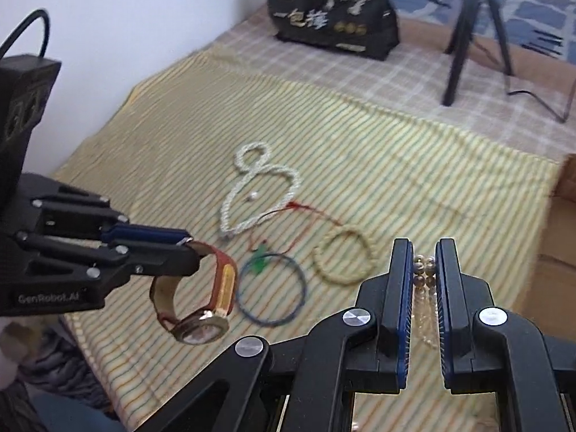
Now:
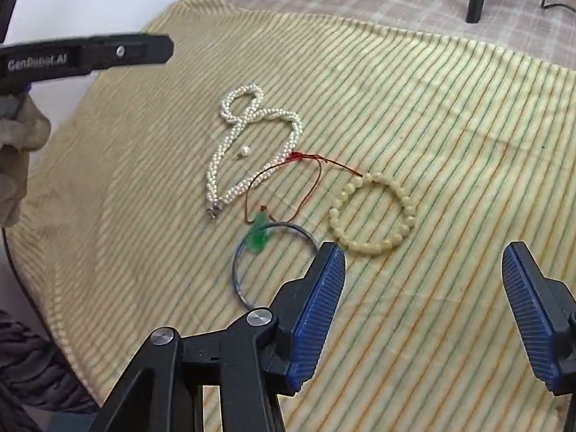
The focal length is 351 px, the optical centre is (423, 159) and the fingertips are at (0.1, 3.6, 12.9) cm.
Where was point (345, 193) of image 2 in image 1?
[328, 237]
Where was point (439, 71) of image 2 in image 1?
[411, 148]
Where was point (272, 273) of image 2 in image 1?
[267, 291]
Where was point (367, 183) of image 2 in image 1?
[344, 232]
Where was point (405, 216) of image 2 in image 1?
[370, 258]
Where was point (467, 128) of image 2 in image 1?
[427, 196]
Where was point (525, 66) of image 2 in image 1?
[481, 148]
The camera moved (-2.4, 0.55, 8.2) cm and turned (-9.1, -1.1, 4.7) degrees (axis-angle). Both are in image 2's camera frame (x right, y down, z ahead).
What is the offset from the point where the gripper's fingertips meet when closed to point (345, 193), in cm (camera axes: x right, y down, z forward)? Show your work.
In image 1: (328, 237)
Lens distortion: small
Without the rotation = (328, 237) rotated by (9.1, 1.1, -4.7) degrees = (342, 187)
Parallax in y = 187 - 193 = -6 px, too small to triangulate
Depth ≈ 24.7 cm
Right of the camera ≈ -5.6 cm
Down from the camera ≈ 2.5 cm
Offset = (right, down, depth) - fingertips = (-5.6, 2.5, 24.7) - (0.1, 3.6, 12.9) = (-5.7, -1.1, 11.8) cm
Between the fingers? no
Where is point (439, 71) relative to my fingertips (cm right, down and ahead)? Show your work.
In image 1: (411, 148)
Lens distortion: small
Without the rotation = (411, 148) rotated by (9.1, 1.1, -4.7) degrees = (414, 92)
Parallax in x = 414 - 439 = -25 px
Pixels from centre = 414 - 423 = -9 px
Depth = (focal length · move right - pixels from centre · move ahead) / parallax = (351 · (-2.4) - (-9) · 8.2) / (-25) = (-842.4 - (-73.8)) / (-25) = -768.6 / (-25) = 30.7 cm
Right of the camera ≈ 1.4 cm
Down from the camera ≈ -7.9 cm
Offset = (right, down, depth) - fingertips = (1.4, -7.9, 30.7) - (0.1, 3.6, 12.9) = (1.3, -11.5, 17.8) cm
Between the fingers? no
